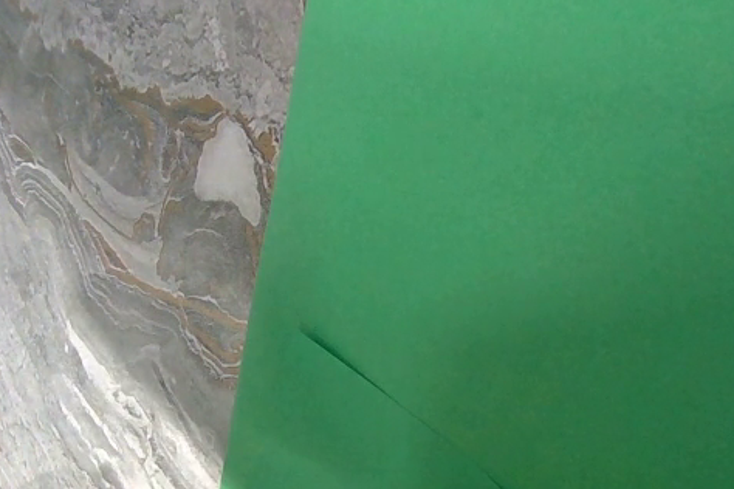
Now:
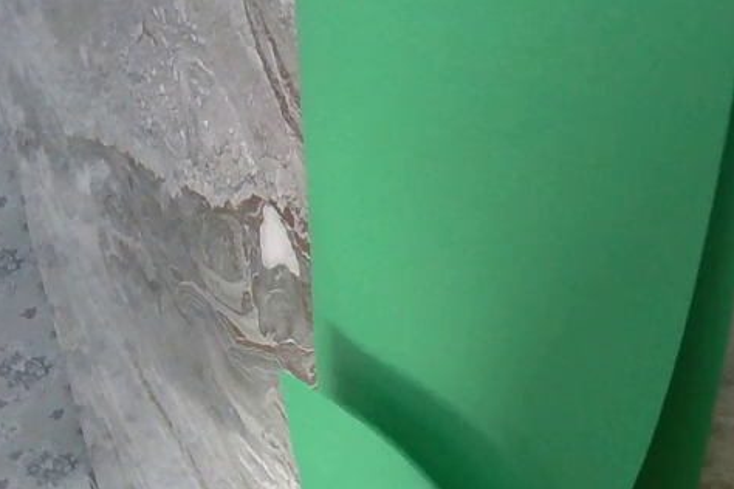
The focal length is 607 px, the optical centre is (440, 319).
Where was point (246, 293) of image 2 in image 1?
[149, 216]
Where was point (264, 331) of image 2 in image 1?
[164, 274]
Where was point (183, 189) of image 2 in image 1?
[72, 44]
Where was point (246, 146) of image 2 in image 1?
[219, 29]
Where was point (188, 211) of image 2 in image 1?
[71, 75]
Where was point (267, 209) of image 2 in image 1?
[227, 124]
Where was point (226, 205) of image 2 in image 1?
[151, 93]
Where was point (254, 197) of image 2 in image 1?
[209, 101]
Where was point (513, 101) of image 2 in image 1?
out of view
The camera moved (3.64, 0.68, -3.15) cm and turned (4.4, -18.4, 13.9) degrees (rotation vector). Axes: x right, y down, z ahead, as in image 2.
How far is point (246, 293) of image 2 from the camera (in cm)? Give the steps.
Match in image 1: (149, 216)
Lens distortion: small
With the camera's turn undone = (149, 216) rotated by (-4.4, 18.4, -13.9) degrees = (354, 314)
Shift in x = 354 − 246 = 108 px
Pixels from centre = 354 − 440 = -86 px
Depth = (focal length × move right − pixels from centre × move ahead) / shift = (607 × 3.64 − (-86) × (-3.15)) / 108 = (2209.48 − 270.9) / 108 = 1938.58 / 108 = 17.9 cm
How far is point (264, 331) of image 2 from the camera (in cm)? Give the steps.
Match in image 1: (164, 274)
Lens distortion: small
With the camera's turn undone = (164, 274) rotated by (-4.4, 18.4, -13.9) degrees = (377, 362)
Shift in x = 377 − 264 = 113 px
Pixels from centre = 377 − 440 = -63 px
Depth = (focal length × move right − pixels from centre × move ahead) / shift = (607 × 3.64 − (-63) × (-3.15)) / 113 = (2209.48 − 198.45) / 113 = 2011.03 / 113 = 17.8 cm
